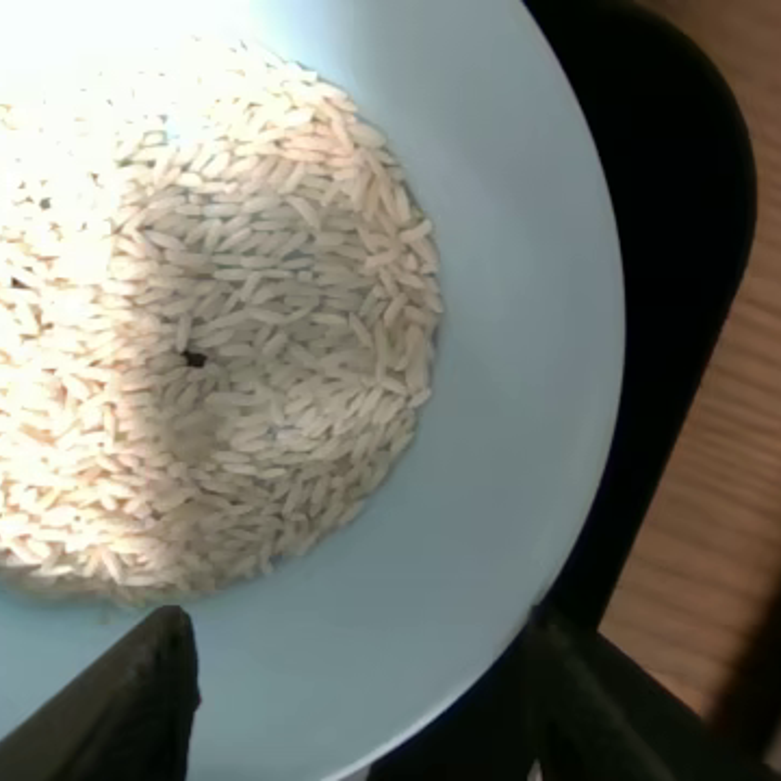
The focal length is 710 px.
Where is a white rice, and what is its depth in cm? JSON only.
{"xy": [96, 248], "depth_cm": 11.8}
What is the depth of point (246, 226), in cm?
11.9
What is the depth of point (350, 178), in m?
0.117
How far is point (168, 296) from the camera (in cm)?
12.0
